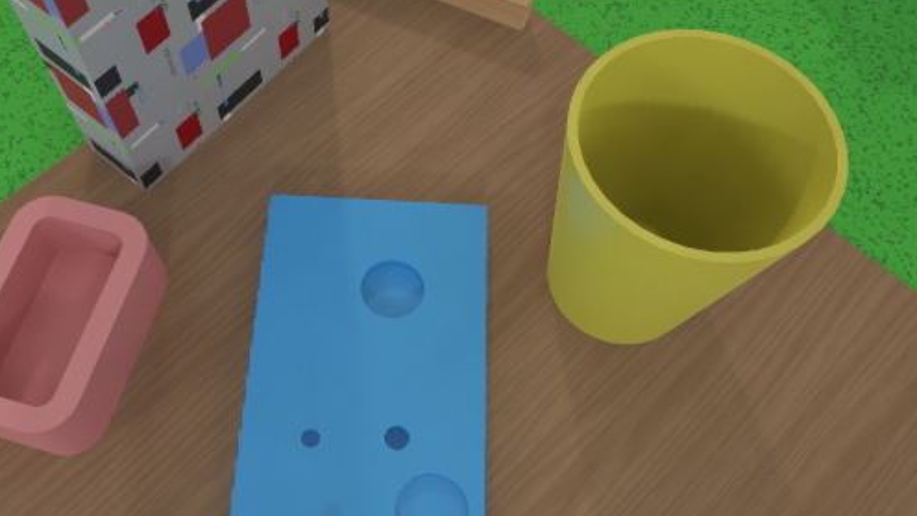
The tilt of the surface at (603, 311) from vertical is 7°.
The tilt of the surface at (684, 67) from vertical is 8°.
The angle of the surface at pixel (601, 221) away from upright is 6°.
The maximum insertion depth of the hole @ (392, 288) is 0.5cm.
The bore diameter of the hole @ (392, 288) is 2.5cm.
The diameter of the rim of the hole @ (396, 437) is 0.9cm.
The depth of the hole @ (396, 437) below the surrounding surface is 0.6cm.
